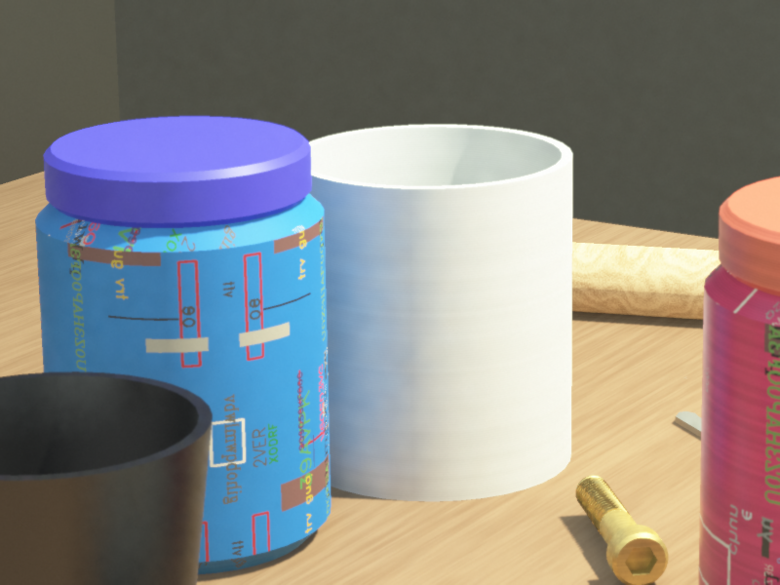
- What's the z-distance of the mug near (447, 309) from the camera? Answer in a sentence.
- The camera sees the mug near (447, 309) at a depth of 74.6 cm.
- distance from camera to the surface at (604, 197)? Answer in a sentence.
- The surface at (604, 197) lies at roughly 357.8 cm from the camera.
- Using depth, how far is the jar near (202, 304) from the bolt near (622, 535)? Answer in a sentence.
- Measured point to point, the jar near (202, 304) and the bolt near (622, 535) are 12.8 cm apart.
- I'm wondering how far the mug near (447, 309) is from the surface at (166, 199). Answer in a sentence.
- The segment joining the surface at (166, 199) and the mug near (447, 309) has a length of 10.5 cm.
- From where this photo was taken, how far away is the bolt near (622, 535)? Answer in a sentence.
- The distance from the camera to the bolt near (622, 535) is 69.5 cm.
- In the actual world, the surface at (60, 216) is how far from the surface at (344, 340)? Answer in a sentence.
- The surface at (344, 340) lies at a distance from the surface at (60, 216) of about 10.1 cm.
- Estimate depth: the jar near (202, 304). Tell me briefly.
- The jar near (202, 304) sits 68.4 cm from the camera.
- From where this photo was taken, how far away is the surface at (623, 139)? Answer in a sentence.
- In this image, the depth of the surface at (623, 139) is roughly 354.7 cm.
